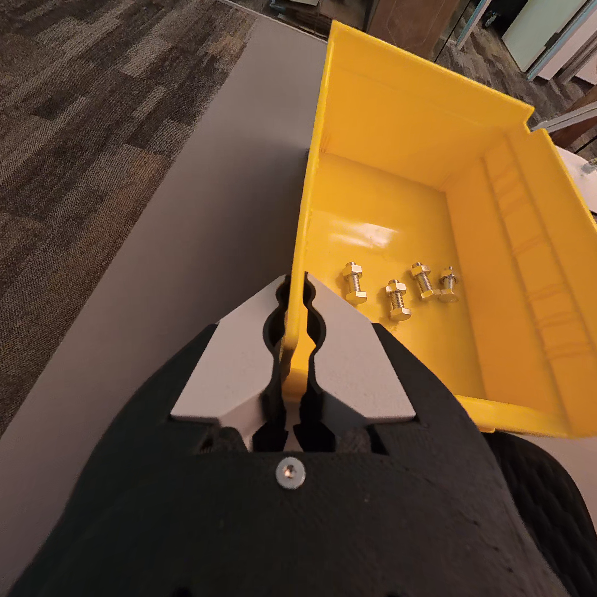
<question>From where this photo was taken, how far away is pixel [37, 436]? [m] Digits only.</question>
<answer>0.137</answer>
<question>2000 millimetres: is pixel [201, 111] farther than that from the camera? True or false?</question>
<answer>False.</answer>
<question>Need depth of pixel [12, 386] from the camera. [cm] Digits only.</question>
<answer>69.6</answer>
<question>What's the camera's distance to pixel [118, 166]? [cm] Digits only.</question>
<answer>108.2</answer>
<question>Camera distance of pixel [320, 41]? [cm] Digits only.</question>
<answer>41.5</answer>
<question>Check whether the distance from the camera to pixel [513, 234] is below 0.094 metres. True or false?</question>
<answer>False.</answer>
